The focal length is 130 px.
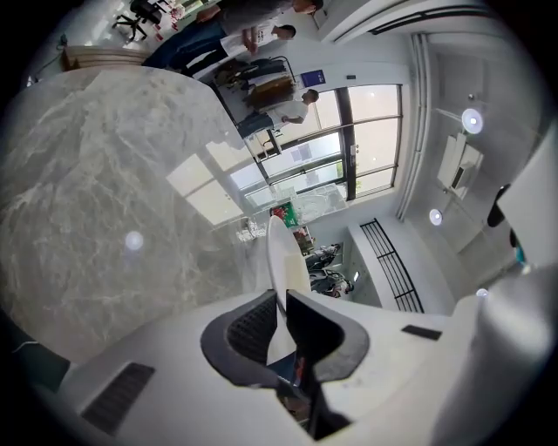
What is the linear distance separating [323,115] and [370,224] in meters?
4.685

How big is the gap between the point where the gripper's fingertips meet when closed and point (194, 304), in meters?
0.128

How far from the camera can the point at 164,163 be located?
0.462 feet

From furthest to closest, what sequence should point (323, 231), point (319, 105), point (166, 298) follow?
point (323, 231), point (319, 105), point (166, 298)

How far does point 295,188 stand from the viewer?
415.1cm

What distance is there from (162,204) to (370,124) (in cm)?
469.4

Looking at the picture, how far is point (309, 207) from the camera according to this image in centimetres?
29.5

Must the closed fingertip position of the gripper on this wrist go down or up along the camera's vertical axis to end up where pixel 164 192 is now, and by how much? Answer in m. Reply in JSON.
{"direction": "up", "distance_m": 0.096}

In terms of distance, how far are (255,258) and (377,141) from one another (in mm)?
4915

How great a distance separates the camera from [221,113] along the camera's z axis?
35.8 centimetres

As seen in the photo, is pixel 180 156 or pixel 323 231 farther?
pixel 323 231

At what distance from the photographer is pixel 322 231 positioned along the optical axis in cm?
531.1

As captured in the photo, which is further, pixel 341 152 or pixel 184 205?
pixel 341 152

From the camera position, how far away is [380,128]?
9.241ft

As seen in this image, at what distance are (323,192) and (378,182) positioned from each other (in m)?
2.656

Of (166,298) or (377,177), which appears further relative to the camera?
(377,177)

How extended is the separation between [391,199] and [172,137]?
20.673 feet

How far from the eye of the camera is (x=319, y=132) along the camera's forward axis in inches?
116.04

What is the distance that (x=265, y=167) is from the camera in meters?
3.598

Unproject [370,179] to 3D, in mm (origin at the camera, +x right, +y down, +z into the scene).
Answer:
(3222, -1639, 4087)

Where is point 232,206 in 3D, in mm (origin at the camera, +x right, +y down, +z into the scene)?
(-113, -43, 297)

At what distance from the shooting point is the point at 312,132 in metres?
2.966

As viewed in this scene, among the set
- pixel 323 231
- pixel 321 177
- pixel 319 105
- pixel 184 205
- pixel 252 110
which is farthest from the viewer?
pixel 323 231

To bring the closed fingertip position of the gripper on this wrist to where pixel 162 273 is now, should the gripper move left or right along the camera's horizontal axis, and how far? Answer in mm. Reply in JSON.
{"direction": "left", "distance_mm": 137}

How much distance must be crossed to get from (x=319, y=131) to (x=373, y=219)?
4.381m

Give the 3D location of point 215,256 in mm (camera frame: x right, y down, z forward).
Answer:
(-107, 53, 202)

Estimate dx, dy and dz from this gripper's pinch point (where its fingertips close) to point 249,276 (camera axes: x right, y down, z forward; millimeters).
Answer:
(-76, 63, 167)
